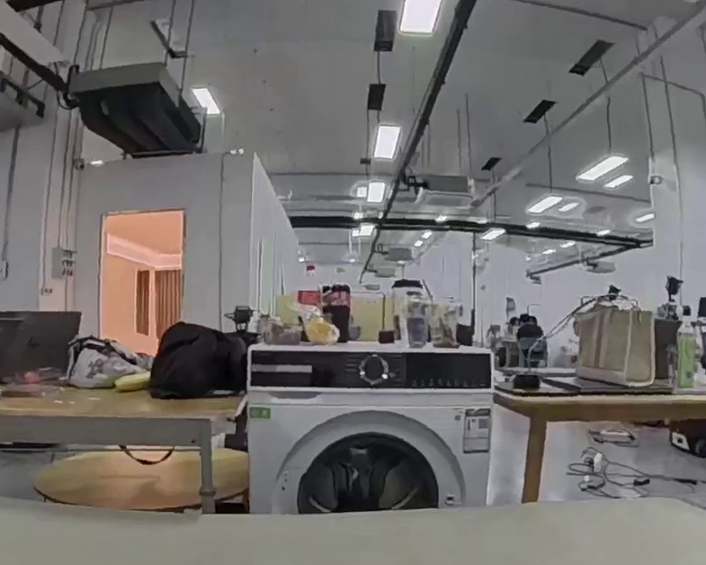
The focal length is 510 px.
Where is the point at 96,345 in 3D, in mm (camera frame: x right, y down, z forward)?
(-673, 145, 1229)

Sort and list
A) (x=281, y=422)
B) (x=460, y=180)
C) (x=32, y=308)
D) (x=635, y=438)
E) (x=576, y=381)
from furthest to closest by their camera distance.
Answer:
1. (x=460, y=180)
2. (x=32, y=308)
3. (x=635, y=438)
4. (x=576, y=381)
5. (x=281, y=422)

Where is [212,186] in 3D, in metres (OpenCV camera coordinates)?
(-1.698, -1.211, 6.112)

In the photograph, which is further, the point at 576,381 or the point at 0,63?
the point at 0,63

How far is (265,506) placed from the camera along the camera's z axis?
1119 millimetres

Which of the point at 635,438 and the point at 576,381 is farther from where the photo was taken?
the point at 635,438

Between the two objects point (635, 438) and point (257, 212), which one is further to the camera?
point (257, 212)

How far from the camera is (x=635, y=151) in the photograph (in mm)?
6782

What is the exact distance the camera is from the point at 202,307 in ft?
19.622

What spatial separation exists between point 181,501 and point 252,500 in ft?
0.700

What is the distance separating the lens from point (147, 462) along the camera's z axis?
146.7 cm

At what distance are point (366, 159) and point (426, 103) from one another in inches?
85.27

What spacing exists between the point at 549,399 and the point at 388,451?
0.405m

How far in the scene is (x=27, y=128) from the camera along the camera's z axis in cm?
530.1

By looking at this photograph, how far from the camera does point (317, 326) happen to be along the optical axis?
133.3 centimetres

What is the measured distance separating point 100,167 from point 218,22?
241.4 centimetres

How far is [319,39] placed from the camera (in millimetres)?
6765

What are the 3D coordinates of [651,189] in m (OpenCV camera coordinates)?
(3.941, -1.393, 6.095)

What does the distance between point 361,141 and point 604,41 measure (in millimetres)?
4014

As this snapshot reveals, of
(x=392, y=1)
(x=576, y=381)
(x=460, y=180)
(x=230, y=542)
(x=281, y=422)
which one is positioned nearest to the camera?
(x=230, y=542)

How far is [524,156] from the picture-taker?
8191 mm

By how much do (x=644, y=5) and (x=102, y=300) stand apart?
25.197 feet

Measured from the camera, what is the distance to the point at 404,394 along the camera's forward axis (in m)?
1.147
